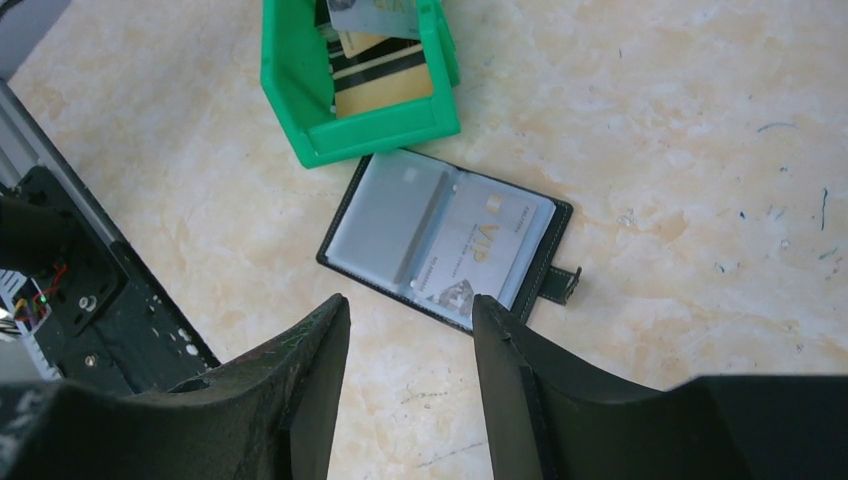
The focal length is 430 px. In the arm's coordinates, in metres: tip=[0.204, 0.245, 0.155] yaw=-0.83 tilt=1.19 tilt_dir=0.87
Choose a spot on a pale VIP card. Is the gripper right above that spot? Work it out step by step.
Pale VIP card: at (469, 260)
Spot straight below the gripper: (482, 337)
Offset right in the image ~ -0.004 m
Offset up in the image ~ 0.049 m
Image right, in the arm's axes = (cos(yaw), sin(yaw)) = (cos(-0.83), sin(-0.83)) = (0.675, -0.738)
Image up, in the arm's axes = (-sin(yaw), cos(yaw)) = (0.738, 0.675)
Move = offset right * image right + offset up * image up = -0.004 * (0.675, -0.738) + 0.049 * (0.738, 0.675) = (0.033, 0.036) m
Target = tip + move = (0.204, 0.245) + (0.033, 0.036) = (0.237, 0.281) m
Distance to move = sqrt(0.033**2 + 0.036**2) = 0.049 m
Lined up (within 0.02 m)? 0.049 >= 0.02, so no
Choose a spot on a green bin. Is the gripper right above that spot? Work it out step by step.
Green bin: at (328, 139)
Spot straight below the gripper: (482, 337)
Offset right in the image ~ -0.095 m
Offset up in the image ~ 0.134 m
Image right, in the arm's axes = (cos(yaw), sin(yaw)) = (cos(-0.83), sin(-0.83)) = (0.675, -0.738)
Image up, in the arm's axes = (-sin(yaw), cos(yaw)) = (0.738, 0.675)
Move = offset right * image right + offset up * image up = -0.095 * (0.675, -0.738) + 0.134 * (0.738, 0.675) = (0.035, 0.161) m
Target = tip + move = (0.204, 0.245) + (0.035, 0.161) = (0.239, 0.406) m
Distance to move = sqrt(0.035**2 + 0.161**2) = 0.165 m
Lined up (within 0.02 m)? 0.165 >= 0.02, so no
